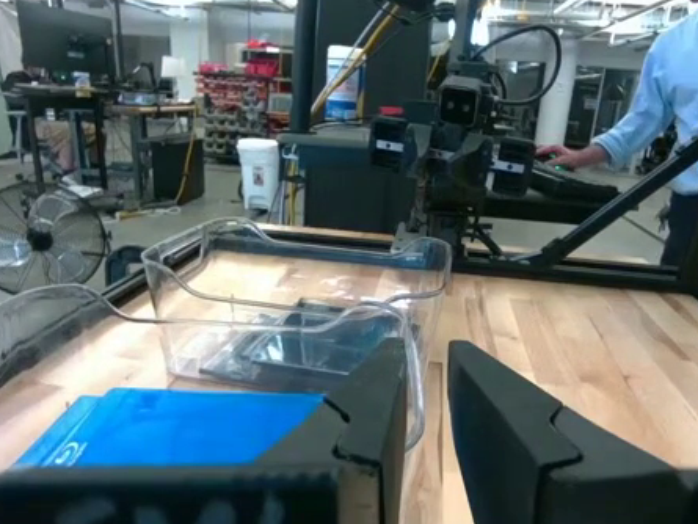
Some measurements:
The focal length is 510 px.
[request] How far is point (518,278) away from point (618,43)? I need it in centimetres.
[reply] Around 347.9 centimetres.
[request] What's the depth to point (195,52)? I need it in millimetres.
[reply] The camera is 4126 millimetres from point (195,52).
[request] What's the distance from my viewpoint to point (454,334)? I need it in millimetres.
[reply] Around 476 millimetres.
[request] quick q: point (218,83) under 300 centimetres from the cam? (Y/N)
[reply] N.
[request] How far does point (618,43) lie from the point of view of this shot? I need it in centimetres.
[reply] About 332.6 centimetres from the camera.
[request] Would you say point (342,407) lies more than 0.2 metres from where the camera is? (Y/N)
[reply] N.
